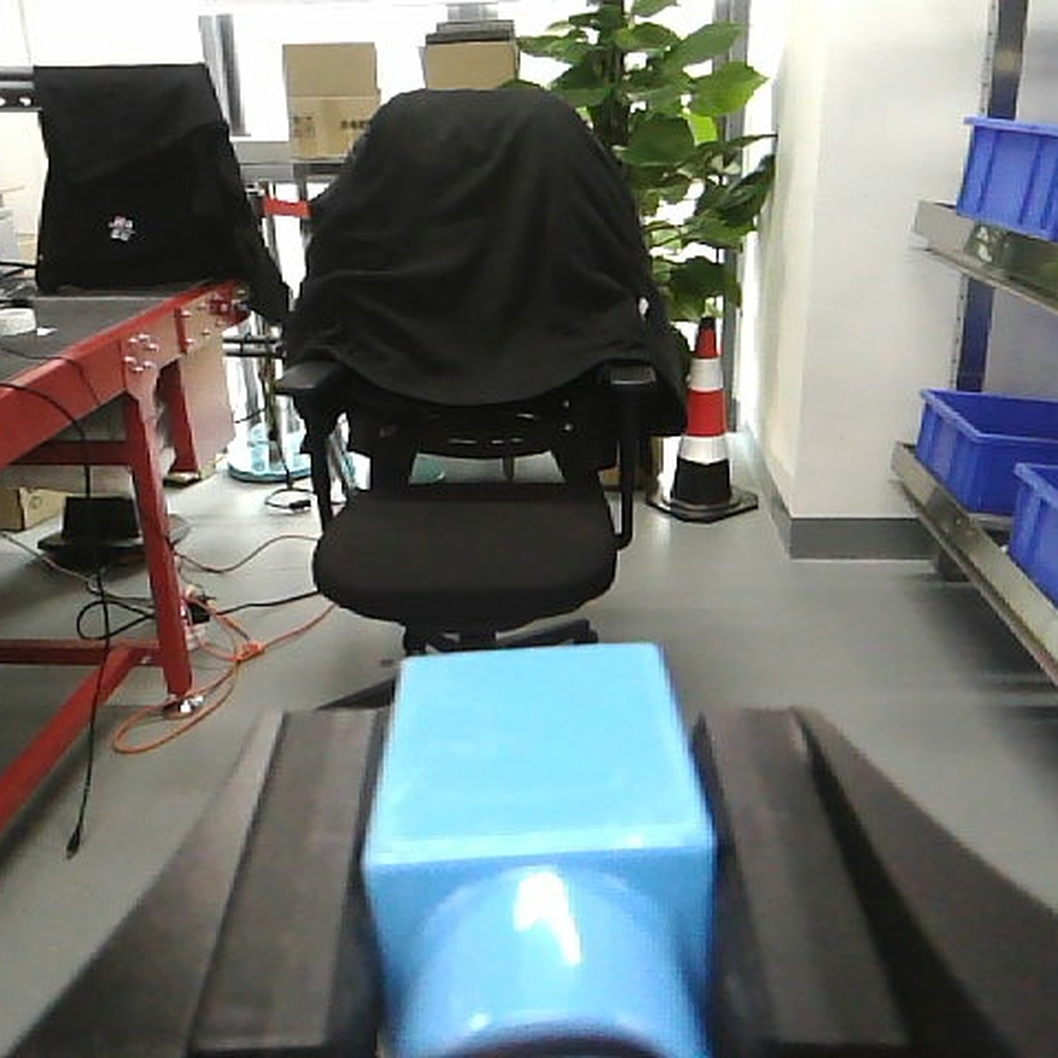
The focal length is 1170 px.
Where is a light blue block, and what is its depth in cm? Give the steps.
Location: (541, 849)
Edges: (364, 850), (713, 850)
Size in the image = 713 - 364 = 349 px
Real size ~ 2.6 cm
Depth = focal length * real size / size in the image = 1170 * 2.6 / 349 = 8.7 cm
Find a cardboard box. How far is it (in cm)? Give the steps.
Location: (468, 65)
Edges: (424, 63), (516, 63)
Size in the image = 516 - 424 = 92 px
Real size ~ 21.9 cm
Depth = focal length * real size / size in the image = 1170 * 21.9 / 92 = 278.5 cm
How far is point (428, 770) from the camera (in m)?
0.094
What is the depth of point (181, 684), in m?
2.173
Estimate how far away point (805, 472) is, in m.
2.556
